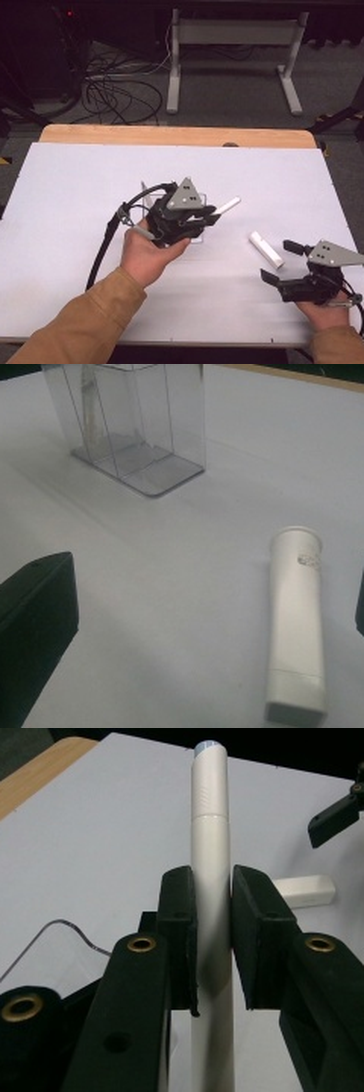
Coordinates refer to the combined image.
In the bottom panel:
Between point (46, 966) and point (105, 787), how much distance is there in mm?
304

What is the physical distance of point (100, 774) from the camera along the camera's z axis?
0.43 m

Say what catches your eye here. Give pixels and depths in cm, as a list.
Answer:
- long slim white pen-like tube (209,840): 10.2 cm

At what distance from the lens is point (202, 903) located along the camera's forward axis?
10.6 centimetres

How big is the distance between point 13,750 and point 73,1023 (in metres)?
2.24

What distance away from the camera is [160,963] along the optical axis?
6.9 centimetres

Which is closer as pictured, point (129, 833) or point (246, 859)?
point (246, 859)

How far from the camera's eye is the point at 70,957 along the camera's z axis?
172mm

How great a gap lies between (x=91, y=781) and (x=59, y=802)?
0.170 ft

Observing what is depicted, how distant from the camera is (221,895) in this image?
105 millimetres

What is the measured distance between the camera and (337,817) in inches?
9.36

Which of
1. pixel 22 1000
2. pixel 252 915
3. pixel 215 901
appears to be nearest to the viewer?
pixel 22 1000

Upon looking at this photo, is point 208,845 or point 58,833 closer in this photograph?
point 208,845

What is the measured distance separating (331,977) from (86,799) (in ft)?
1.28

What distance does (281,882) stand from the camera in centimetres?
26.8

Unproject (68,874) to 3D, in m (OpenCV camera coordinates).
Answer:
(-0.110, -0.035, 0.323)

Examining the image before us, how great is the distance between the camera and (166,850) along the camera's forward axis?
33.3 cm

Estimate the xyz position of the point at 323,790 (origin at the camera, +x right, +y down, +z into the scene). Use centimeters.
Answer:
(16.0, -13.5, 36.7)
